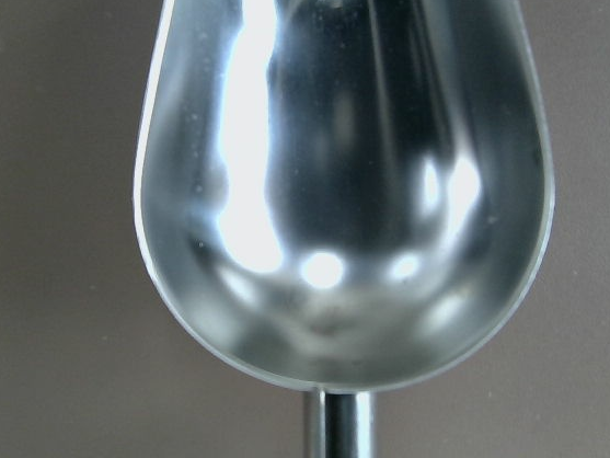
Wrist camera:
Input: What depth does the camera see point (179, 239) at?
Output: Around 14 centimetres.
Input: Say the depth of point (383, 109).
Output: Around 15 centimetres.
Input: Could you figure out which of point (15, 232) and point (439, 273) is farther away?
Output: Point (15, 232).
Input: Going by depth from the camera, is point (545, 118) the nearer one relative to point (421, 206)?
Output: No.
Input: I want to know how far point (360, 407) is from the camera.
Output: Around 12 centimetres.
